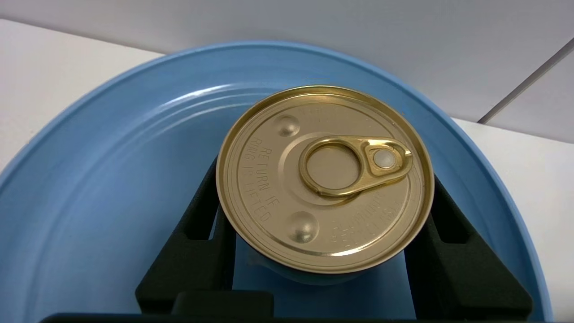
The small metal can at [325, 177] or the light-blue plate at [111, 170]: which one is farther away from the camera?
The light-blue plate.
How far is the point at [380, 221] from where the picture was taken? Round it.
8 cm.
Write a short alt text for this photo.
Gold-lidded can between black gripper fingers over a blue plate
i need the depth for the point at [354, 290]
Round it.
12 cm.
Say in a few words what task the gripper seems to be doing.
picking up or placing a can
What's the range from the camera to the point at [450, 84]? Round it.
15 cm.
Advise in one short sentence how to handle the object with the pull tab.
Grip it firmly by its sides and avoid catching the pull tab.
